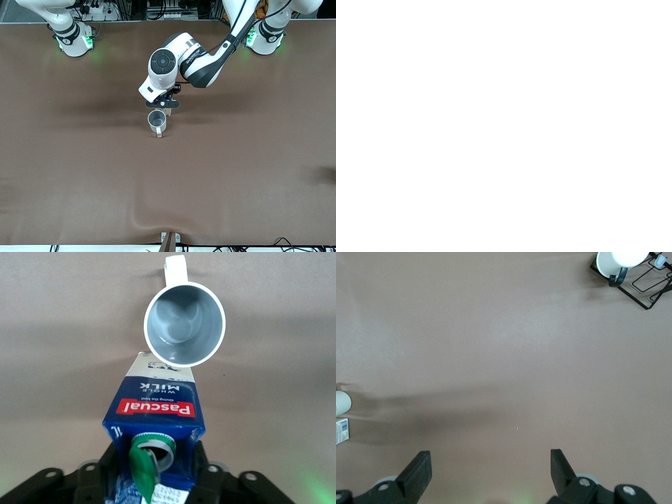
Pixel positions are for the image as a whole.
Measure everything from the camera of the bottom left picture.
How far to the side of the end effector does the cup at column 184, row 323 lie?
Right 3.1 cm
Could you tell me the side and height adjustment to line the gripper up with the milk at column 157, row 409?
Right 0.2 cm / up 4.3 cm
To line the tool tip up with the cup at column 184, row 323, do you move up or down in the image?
Up
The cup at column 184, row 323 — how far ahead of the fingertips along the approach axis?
About 12.4 cm
